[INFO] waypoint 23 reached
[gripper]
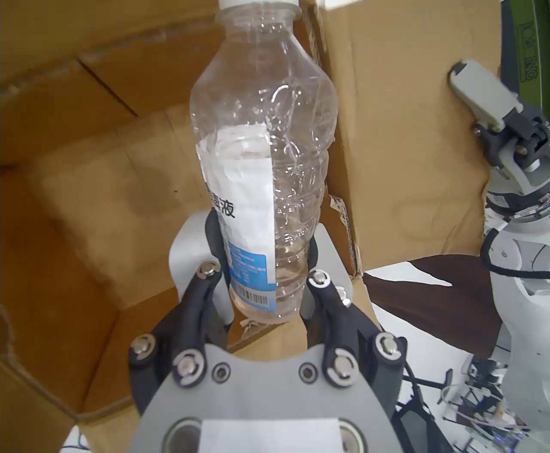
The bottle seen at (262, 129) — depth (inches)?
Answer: 2.8 inches
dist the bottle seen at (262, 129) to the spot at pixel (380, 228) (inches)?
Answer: 6.5 inches
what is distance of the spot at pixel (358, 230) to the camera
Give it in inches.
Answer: 7.5 inches
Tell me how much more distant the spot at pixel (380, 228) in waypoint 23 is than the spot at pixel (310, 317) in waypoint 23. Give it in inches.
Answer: 4.1 inches
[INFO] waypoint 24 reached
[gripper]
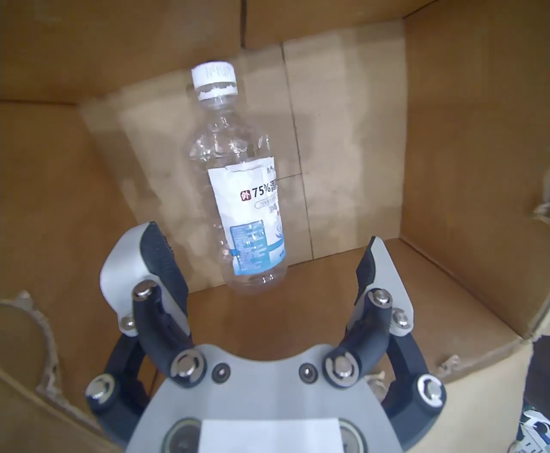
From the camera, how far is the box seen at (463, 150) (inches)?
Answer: 5.8 inches
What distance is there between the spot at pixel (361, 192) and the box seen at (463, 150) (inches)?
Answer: 3.7 inches
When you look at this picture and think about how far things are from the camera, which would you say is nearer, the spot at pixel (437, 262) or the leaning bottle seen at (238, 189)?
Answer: The leaning bottle seen at (238, 189)
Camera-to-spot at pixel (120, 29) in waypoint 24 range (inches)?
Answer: 3.3 inches
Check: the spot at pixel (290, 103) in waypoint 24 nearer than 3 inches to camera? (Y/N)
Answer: N
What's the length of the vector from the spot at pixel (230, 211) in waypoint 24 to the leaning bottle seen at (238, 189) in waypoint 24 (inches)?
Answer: 0.7 inches
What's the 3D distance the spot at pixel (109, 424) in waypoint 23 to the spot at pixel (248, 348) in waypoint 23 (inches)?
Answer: 5.5 inches
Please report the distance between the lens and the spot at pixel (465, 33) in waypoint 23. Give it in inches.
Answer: 4.7 inches
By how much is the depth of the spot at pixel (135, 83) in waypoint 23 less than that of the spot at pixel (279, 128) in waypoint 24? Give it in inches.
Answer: 1.8 inches
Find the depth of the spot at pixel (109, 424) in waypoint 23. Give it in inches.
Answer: 6.4 inches
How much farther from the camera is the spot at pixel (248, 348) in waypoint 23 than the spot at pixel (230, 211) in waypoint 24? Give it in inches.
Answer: 1.9 inches
